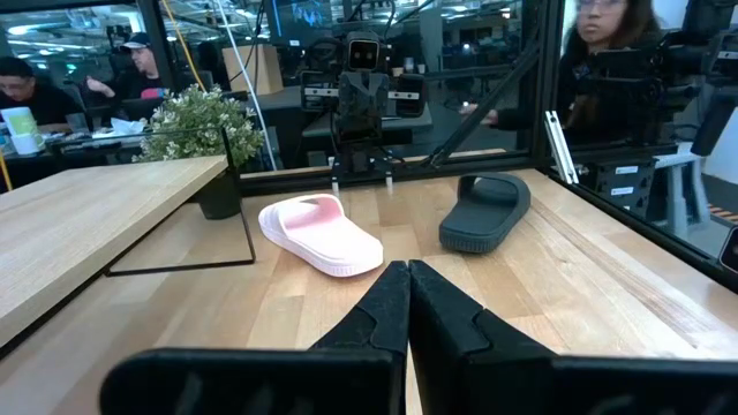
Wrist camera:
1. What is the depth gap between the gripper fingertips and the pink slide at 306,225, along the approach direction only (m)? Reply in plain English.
Along the tool axis, the pink slide at 306,225 sits beyond the tool tip by 0.396 metres.
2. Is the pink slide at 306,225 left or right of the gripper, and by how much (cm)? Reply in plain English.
To line the gripper up with the pink slide at 306,225, it needs to move 10.6 centimetres to the left.
